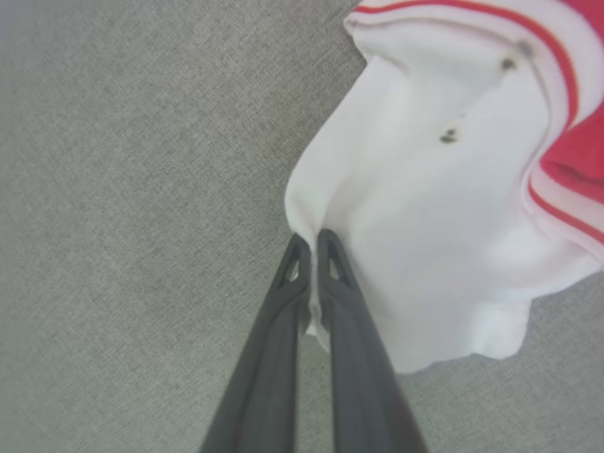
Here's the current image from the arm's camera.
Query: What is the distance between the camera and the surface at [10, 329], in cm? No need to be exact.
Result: 19 cm.
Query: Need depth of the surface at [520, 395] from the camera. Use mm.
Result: 127 mm.
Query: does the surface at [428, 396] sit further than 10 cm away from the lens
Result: Yep.
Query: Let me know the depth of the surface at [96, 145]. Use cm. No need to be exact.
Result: 15 cm.
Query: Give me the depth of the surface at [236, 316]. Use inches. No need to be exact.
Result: 6 in.
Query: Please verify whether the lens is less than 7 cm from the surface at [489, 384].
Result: Nope.
